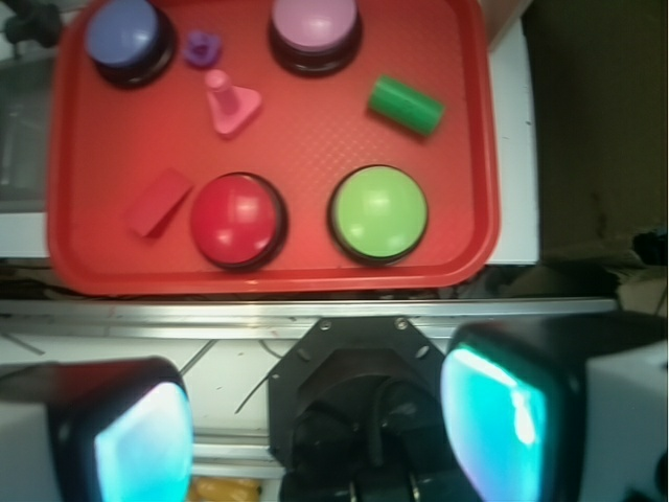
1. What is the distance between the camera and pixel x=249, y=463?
roughly 0.303 m
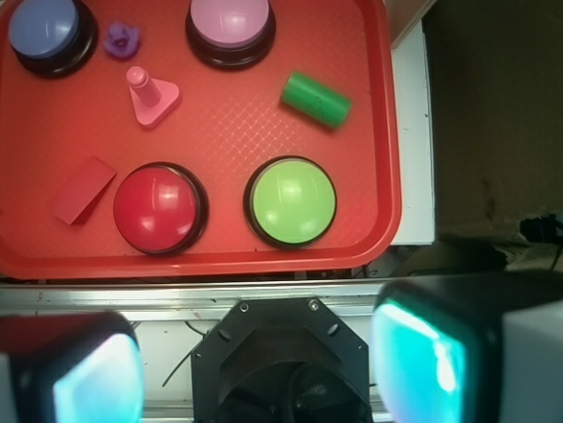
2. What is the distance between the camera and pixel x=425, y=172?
roughly 0.328 m
